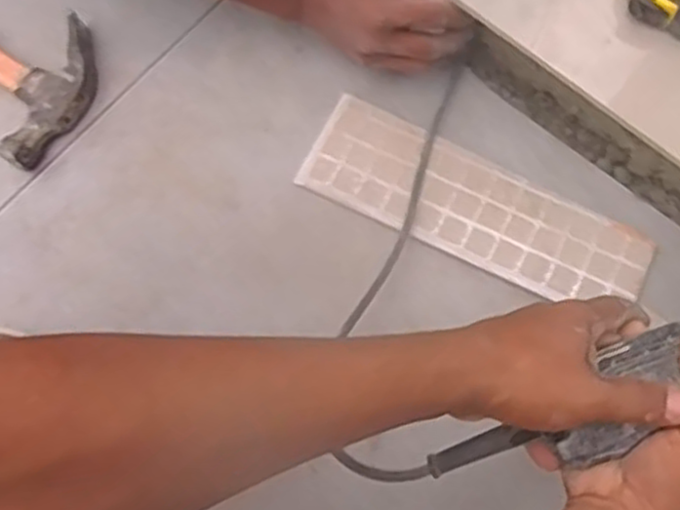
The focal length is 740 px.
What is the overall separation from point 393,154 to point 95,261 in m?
0.258

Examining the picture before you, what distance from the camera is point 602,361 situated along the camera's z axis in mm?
409

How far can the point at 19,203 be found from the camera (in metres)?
0.655

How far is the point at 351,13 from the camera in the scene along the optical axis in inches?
22.33

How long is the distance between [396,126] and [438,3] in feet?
0.368

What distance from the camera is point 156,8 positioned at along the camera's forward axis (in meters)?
0.692

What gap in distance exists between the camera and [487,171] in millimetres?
613

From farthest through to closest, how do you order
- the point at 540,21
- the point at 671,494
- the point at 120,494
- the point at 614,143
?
1. the point at 614,143
2. the point at 540,21
3. the point at 671,494
4. the point at 120,494

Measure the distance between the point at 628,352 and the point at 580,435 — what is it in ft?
0.188

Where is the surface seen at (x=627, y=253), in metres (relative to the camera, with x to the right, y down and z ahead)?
(0.234, -0.001, 0.579)

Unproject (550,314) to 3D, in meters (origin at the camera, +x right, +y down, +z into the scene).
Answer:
(0.114, 0.032, 0.392)

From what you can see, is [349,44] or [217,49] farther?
[217,49]

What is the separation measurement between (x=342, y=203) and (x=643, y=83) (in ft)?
0.850

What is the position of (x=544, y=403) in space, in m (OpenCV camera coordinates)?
(0.103, 0.074, 0.364)

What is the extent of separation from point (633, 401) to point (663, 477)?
4.4 centimetres

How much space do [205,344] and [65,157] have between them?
39.3 centimetres

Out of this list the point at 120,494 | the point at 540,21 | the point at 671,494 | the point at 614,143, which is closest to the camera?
the point at 120,494

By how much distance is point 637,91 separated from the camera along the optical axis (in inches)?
20.68

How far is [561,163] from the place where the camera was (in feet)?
2.032

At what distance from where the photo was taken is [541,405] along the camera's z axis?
0.365 meters

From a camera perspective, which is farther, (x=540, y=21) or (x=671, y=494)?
(x=540, y=21)

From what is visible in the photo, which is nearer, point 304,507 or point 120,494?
point 120,494

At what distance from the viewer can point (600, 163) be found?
0.616m
